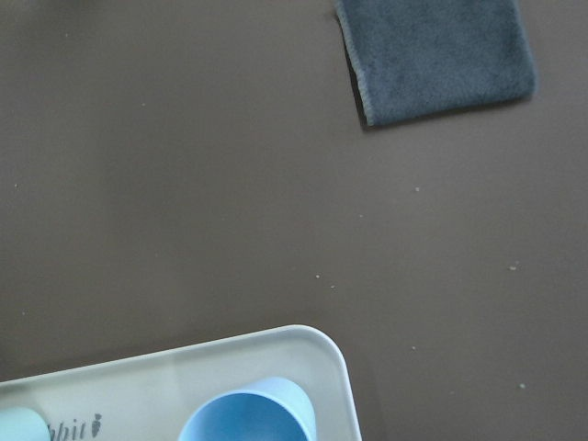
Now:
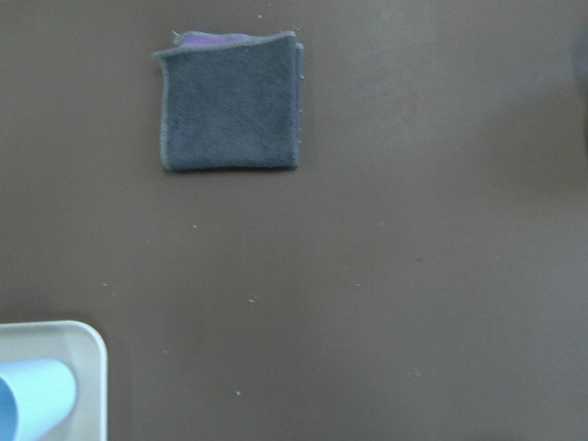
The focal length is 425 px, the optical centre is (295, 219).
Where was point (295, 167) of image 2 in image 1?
[531, 96]
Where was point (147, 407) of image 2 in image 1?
[406, 419]
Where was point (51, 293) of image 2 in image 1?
[252, 297]
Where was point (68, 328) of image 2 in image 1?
[287, 335]
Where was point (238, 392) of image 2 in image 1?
[522, 385]
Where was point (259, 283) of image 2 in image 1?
[518, 244]
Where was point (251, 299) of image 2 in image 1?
[512, 266]
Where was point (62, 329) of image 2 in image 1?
[278, 338]
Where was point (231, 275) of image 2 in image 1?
[478, 240]
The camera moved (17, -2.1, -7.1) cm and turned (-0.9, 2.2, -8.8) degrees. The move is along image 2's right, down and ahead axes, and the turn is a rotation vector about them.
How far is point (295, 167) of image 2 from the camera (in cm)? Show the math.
Same point in image 1: (531, 96)
Lens distortion: small
With the camera's turn undone = (531, 96) rotated by (0.9, -2.2, 8.8) degrees = (527, 127)
Shift in x = 527 - 295 = 232 px
Pixels from centre = 527 - 295 = 232 px
Depth = (focal length * move right - pixels from centre * move ahead) / shift = (425 * 17 - 232 * (-7.1)) / 232 = (7225 - (-1647.2)) / 232 = 8872.2 / 232 = 38.2 cm
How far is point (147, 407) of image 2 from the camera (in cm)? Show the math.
Same point in image 1: (406, 419)
Lens distortion: small
With the camera's turn undone = (406, 419) rotated by (0.9, -2.2, 8.8) degrees = (357, 423)
Shift in x = 357 - 147 = 210 px
Pixels from centre = 357 - 295 = 62 px
Depth = (focal length * move right - pixels from centre * move ahead) / shift = (425 * 17 - 62 * (-7.1)) / 210 = (7225 - (-440.2)) / 210 = 7665.2 / 210 = 36.5 cm
